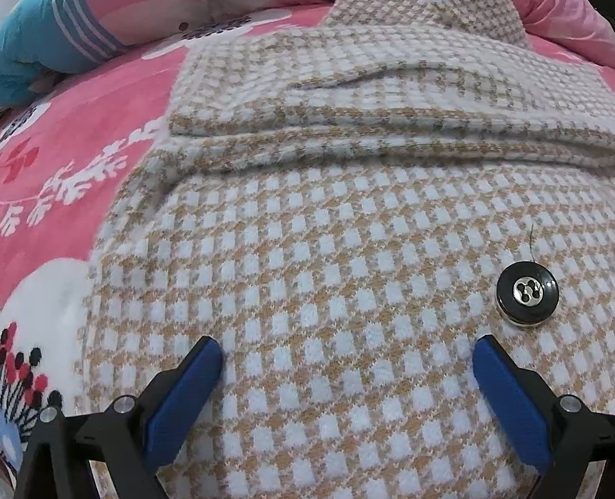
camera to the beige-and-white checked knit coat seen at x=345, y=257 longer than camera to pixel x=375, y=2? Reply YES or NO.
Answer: NO
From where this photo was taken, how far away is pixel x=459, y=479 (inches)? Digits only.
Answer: 2.7
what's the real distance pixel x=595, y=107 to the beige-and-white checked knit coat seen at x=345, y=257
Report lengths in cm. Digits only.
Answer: 26.1
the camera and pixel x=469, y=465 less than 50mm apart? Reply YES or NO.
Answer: NO
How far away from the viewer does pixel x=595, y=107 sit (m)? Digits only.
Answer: 0.158
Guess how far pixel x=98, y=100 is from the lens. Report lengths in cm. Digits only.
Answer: 29.2
